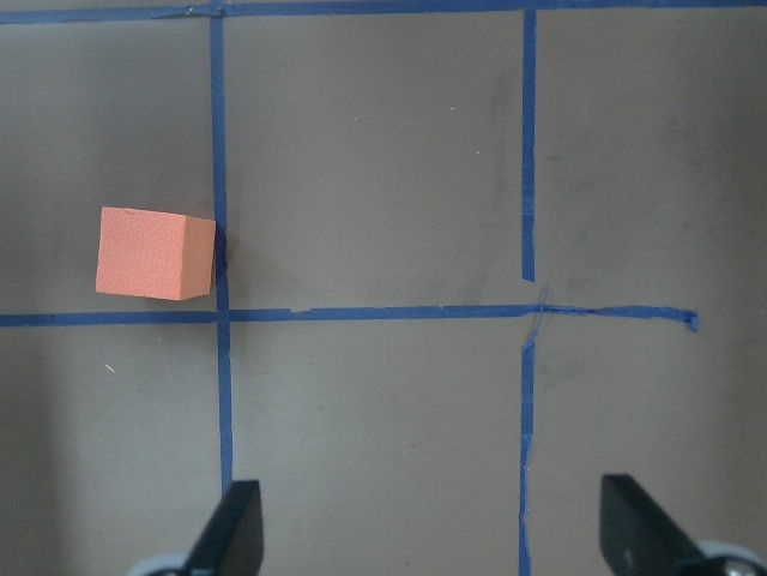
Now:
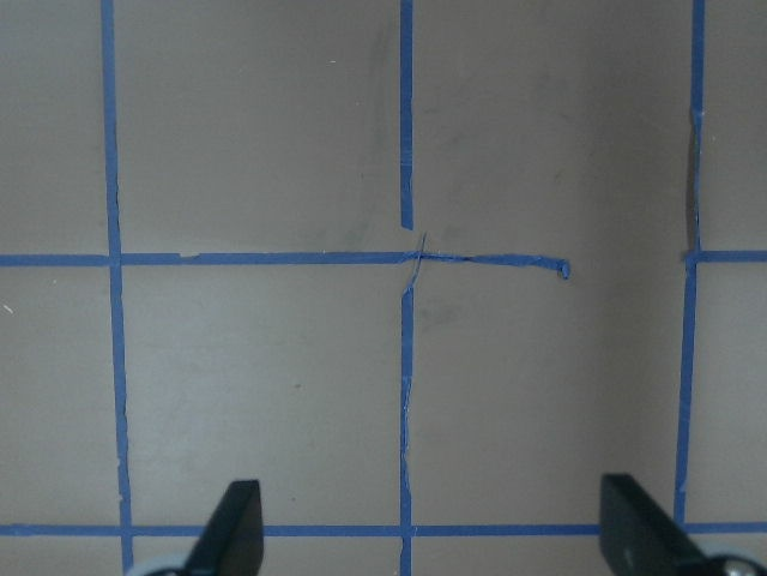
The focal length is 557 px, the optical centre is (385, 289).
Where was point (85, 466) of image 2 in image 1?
[188, 531]
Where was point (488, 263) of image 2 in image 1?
[613, 315]
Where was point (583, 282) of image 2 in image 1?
[712, 334]
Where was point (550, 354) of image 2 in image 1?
[678, 410]
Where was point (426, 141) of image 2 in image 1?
[548, 189]
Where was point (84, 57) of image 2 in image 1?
[192, 106]
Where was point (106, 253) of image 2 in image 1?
[213, 310]
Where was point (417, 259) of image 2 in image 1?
[539, 312]
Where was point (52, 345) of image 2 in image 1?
[155, 405]
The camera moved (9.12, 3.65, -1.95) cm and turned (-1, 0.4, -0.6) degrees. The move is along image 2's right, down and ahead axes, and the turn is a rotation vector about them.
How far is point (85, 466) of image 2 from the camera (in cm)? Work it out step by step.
In image 1: (188, 531)
Lens distortion: small
With the camera's turn undone = (188, 531) rotated by (1, -0.4, 0.6) degrees = (183, 518)
Shift in x = 183 − 85 = 98 px
Pixels from centre = 183 − 385 = -202 px
Depth = (focal length × move right − pixels from centre × move ahead) ÷ shift = (557 × 9.12 − (-202) × (-1.95)) ÷ 98 = (5079.84 − 393.9) ÷ 98 = 4685.94 ÷ 98 = 47.8 cm
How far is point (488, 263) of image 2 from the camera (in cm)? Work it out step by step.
In image 1: (613, 315)
Lens distortion: small
With the camera's turn undone = (613, 315) rotated by (1, -0.4, 0.6) degrees = (608, 308)
Shift in x = 608 − 488 = 120 px
Pixels from centre = 608 − 385 = 223 px
Depth = (focal length × move right − pixels from centre × move ahead) ÷ shift = (557 × 9.12 − 223 × (-1.95)) ÷ 120 = (5079.84 − (-434.85)) ÷ 120 = 5514.69 ÷ 120 = 46.0 cm
